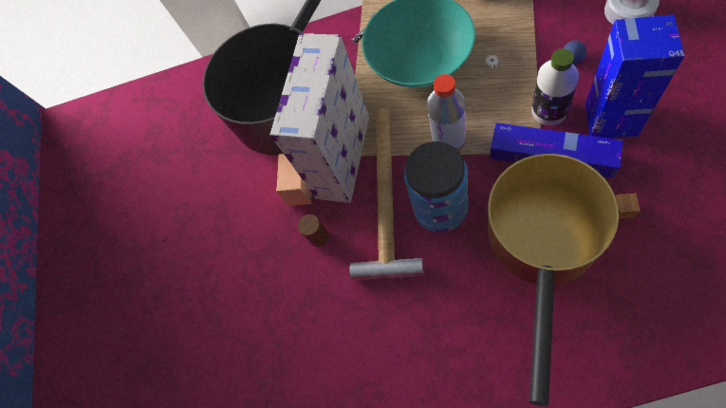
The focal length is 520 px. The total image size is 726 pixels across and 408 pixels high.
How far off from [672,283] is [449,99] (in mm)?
408

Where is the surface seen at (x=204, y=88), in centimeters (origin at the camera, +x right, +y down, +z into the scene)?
(-26.4, -19.2, 87.4)

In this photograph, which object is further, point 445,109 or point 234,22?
point 234,22

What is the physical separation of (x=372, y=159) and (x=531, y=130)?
0.870 ft

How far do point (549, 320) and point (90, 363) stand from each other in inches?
27.83

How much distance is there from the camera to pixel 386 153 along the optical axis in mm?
863

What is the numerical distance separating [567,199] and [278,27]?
22.07 inches

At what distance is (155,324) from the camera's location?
33.78 inches

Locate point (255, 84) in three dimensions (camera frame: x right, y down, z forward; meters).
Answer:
(-0.204, -0.227, 0.997)

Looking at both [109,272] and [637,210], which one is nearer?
[637,210]

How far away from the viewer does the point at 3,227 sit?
2.936 feet

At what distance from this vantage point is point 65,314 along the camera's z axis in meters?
0.90

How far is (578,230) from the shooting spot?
30.60 inches

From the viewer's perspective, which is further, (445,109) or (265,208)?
(265,208)

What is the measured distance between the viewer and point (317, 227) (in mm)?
798

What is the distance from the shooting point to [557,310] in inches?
29.33

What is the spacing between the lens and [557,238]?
0.78m
